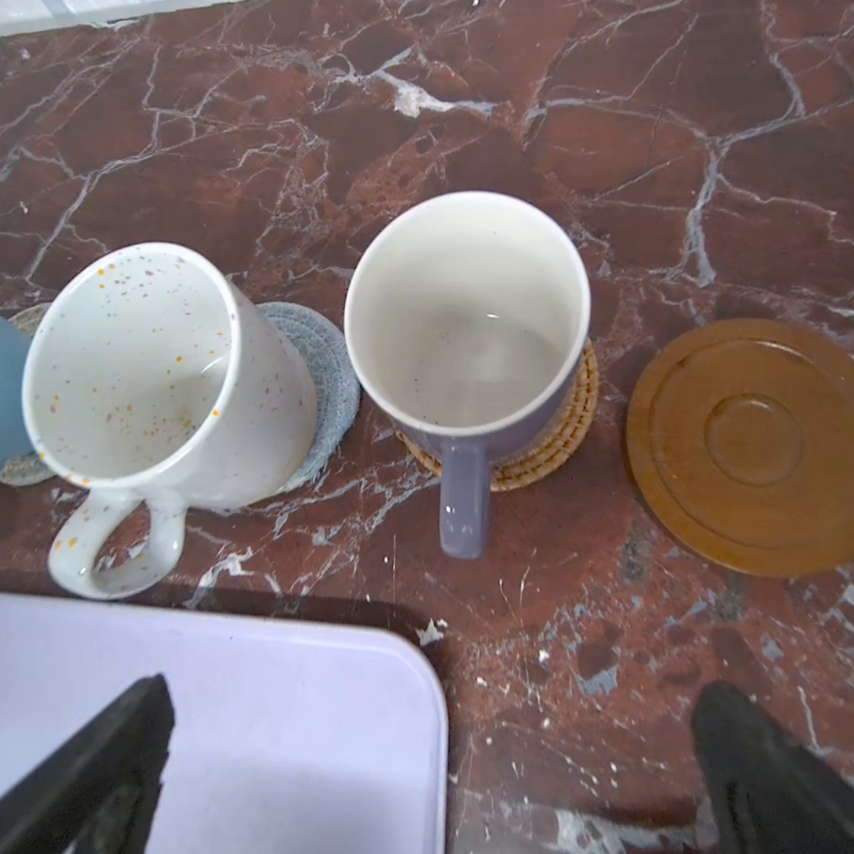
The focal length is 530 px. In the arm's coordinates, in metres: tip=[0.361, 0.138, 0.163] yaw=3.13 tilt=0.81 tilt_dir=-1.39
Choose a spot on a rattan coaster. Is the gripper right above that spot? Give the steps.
Rattan coaster: pixel (509, 478)
Going straight down, the gripper lands at: (486, 636)
Error right in the picture ≈ 0.014 m
Error up in the picture ≈ 0.065 m
Picture right, in the arm's axes = (cos(yaw), sin(yaw)) = (cos(3.13), sin(3.13)) = (-1.000, 0.012)
Picture up, in the arm's axes = (-sin(yaw), cos(yaw)) = (-0.012, -1.000)
Move = error right · picture right + error up · picture up = 0.014 · (-1.000, 0.012) + 0.065 · (-0.012, -1.000) = (-0.015, -0.065) m
Goal = tip + move = (0.361, 0.138) + (-0.015, -0.065) = (0.346, 0.073) m
Length of the move = √((-0.015)² + (-0.065)²) = 0.067 m
Lined up (within 0.02 m)? 0.067 ≥ 0.02, so no
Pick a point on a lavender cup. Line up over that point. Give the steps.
Lavender cup: pixel (462, 354)
Going straight down, the gripper lands at: (486, 636)
Error right in the picture ≈ -0.006 m
Error up in the picture ≈ 0.127 m
Picture right, in the arm's axes = (cos(yaw), sin(yaw)) = (cos(3.13), sin(3.13)) = (-1.000, 0.012)
Picture up, in the arm's axes = (-sin(yaw), cos(yaw)) = (-0.012, -1.000)
Move = error right · picture right + error up · picture up = -0.006 · (-1.000, 0.012) + 0.127 · (-0.012, -1.000) = (0.004, -0.127) m
Goal = tip + move = (0.361, 0.138) + (0.004, -0.127) = (0.365, 0.011) m
Length of the move = √(0.004² + (-0.127)²) = 0.127 m
Already lined up (within 0.02 m)? 0.127 ≥ 0.02, so no
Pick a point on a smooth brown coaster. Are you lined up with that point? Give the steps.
Smooth brown coaster: pixel (764, 446)
Going straight down, the gripper lands at: (486, 636)
Error right in the picture ≈ 0.127 m
Error up in the picture ≈ 0.073 m
Picture right, in the arm's axes = (cos(yaw), sin(yaw)) = (cos(3.13), sin(3.13)) = (-1.000, 0.012)
Picture up, in the arm's axes = (-sin(yaw), cos(yaw)) = (-0.012, -1.000)
Move = error right · picture right + error up · picture up = 0.127 · (-1.000, 0.012) + 0.073 · (-0.012, -1.000) = (-0.128, -0.071) m
Goal = tip + move = (0.361, 0.138) + (-0.128, -0.071) = (0.233, 0.067) m
Length of the move = √((-0.128)² + (-0.071)²) = 0.146 m
Lined up (within 0.02 m)? 0.146 ≥ 0.02, so no
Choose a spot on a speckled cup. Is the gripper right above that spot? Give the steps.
Speckled cup: pixel (171, 403)
Going straight down, the gripper lands at: (486, 636)
Error right in the picture ≈ -0.159 m
Error up in the picture ≈ 0.107 m
Picture right, in the arm's axes = (cos(yaw), sin(yaw)) = (cos(3.13), sin(3.13)) = (-1.000, 0.012)
Picture up, in the arm's axes = (-sin(yaw), cos(yaw)) = (-0.012, -1.000)
Move = error right · picture right + error up · picture up = -0.159 · (-1.000, 0.012) + 0.107 · (-0.012, -1.000) = (0.158, -0.109) m
Goal = tip + move = (0.361, 0.138) + (0.158, -0.109) = (0.519, 0.029) m
Length of the move = √(0.158² + (-0.109)²) = 0.192 m
Lined up (within 0.02 m)? 0.192 ≥ 0.02, so no
